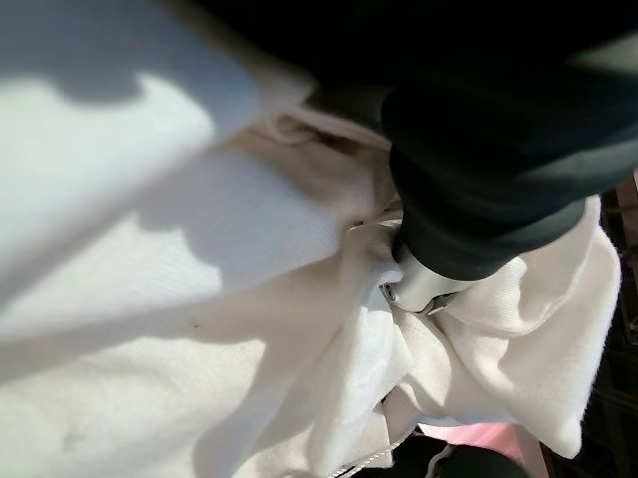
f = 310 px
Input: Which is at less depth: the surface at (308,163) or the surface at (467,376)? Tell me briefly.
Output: That would be the surface at (308,163).
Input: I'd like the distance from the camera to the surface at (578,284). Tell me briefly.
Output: Around 3.7 inches.
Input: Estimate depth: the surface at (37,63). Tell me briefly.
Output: Roughly 2.2 inches.
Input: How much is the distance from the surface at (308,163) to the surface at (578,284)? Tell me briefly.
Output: About 3.4 inches apart.
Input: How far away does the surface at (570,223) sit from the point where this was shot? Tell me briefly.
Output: The depth is 2.8 inches.
